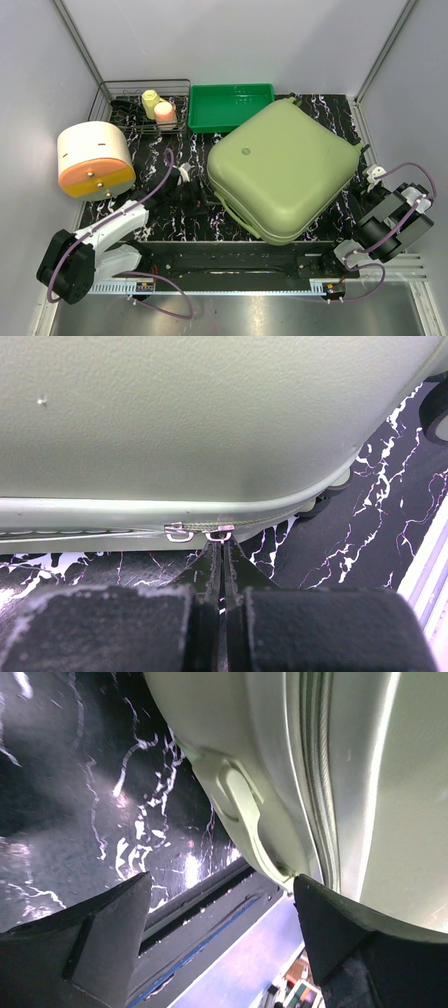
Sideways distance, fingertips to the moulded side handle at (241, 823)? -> 0.5 inches right
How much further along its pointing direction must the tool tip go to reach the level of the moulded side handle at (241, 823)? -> 1.2 inches
